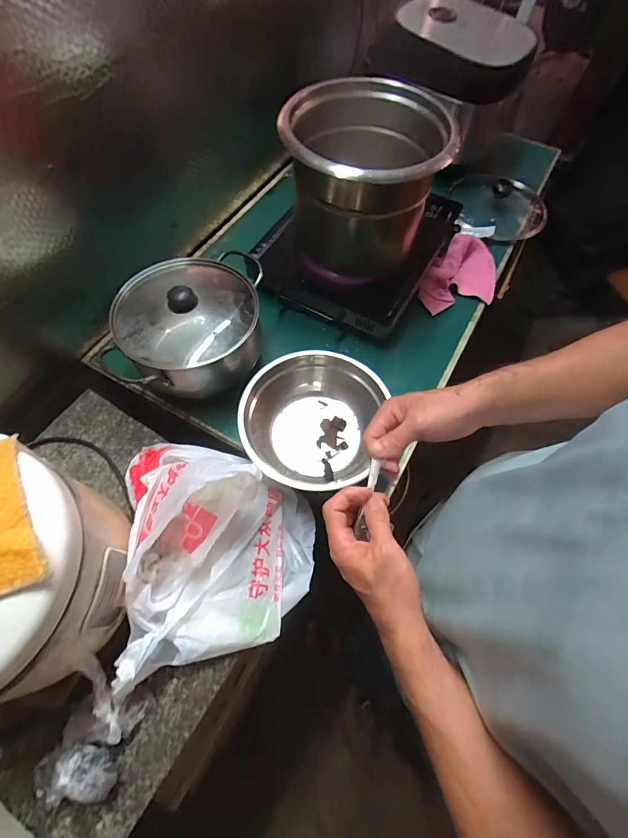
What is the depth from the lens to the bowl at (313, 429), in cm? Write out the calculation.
Opposite edges: (240, 398), (389, 397)
Physical size across the view ≈ 23.7 cm
Apparent size = √((389 - 240)² + (398 - 397)²) = 149 px
Focal length ≈ 390 px
Distance = focal length × physical size / apparent size = 390 × 23.7 / 149 = 62.0 cm
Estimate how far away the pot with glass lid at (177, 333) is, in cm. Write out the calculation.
Opposite edges: (109, 324), (259, 324)
Physical size across the view ≈ 24.4 cm
Apparent size = 259 - 109 = 150 px
Distance = focal length × physical size / apparent size = 390 × 24.4 / 150 = 63.4 cm
